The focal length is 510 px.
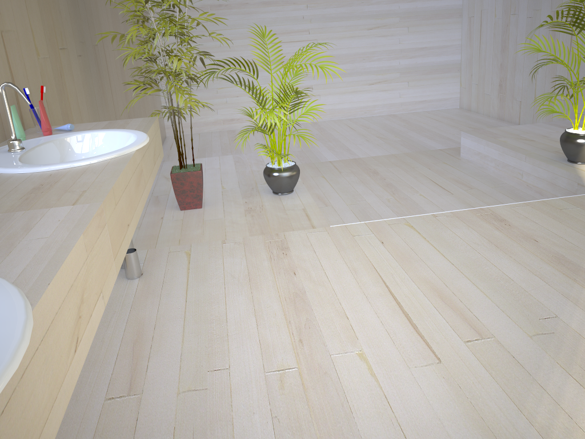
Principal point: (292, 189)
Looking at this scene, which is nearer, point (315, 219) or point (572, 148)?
point (315, 219)

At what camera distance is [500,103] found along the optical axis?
6.84 m

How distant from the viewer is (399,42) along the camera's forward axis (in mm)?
7564

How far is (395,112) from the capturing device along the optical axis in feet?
25.8

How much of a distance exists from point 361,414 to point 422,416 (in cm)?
17

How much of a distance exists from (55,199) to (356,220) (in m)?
2.76

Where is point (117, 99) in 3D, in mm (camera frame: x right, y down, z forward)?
(-1419, -726, 4112)

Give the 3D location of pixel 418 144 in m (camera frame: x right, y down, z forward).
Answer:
(1.45, -0.52, 5.83)

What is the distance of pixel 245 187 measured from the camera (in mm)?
3775

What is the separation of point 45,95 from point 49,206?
1.54 m

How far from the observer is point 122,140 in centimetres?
182

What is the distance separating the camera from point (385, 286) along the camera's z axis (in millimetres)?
2204

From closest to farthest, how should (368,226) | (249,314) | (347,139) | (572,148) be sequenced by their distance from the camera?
(249,314), (368,226), (572,148), (347,139)

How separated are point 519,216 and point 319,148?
11.0 feet

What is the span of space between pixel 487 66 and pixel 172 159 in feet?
14.7

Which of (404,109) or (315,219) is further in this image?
(404,109)

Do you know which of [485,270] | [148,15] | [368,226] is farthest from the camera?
[148,15]

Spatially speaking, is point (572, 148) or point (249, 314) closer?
point (249, 314)

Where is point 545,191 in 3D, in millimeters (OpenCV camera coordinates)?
(1932, 20, 3864)

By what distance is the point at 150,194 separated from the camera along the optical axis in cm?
378

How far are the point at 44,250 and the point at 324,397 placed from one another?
1047 mm

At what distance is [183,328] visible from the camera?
6.55ft

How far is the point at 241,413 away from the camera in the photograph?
153cm
